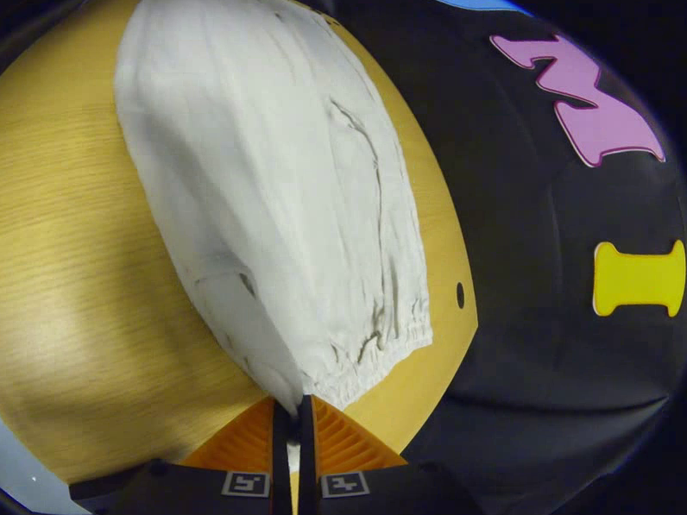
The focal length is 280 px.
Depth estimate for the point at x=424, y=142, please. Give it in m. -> Close to 0.537 metres.
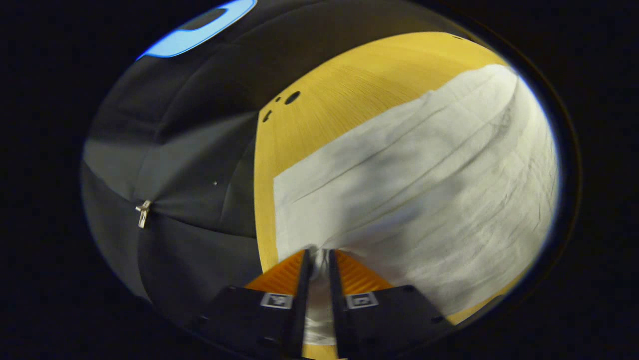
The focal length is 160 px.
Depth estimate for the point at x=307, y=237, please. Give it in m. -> Close to 0.148 metres.
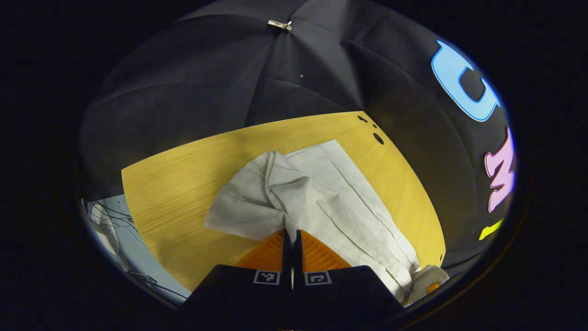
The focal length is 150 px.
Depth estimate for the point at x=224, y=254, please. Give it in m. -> Close to 0.110 metres.
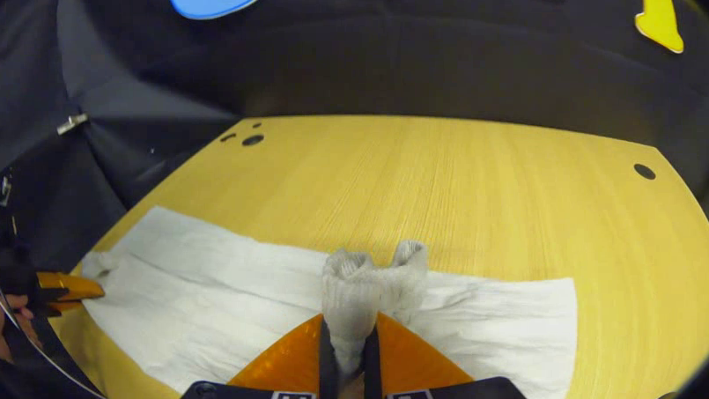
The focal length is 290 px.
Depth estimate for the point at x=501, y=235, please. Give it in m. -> Close to 0.321 metres.
